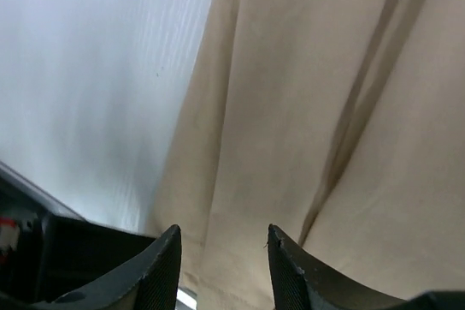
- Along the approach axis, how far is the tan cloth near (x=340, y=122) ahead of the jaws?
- 3.7 cm
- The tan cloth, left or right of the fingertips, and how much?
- 5.2 cm to the right
